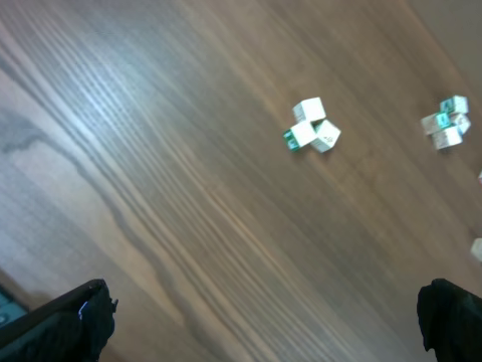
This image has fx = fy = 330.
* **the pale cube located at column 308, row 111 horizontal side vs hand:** right
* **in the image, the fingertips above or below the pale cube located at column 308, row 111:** below
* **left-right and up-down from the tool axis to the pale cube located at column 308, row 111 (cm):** 5.2 to the right; 3.7 down
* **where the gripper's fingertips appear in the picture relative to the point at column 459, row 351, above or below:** above
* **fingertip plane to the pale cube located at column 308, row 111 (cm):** 37.4
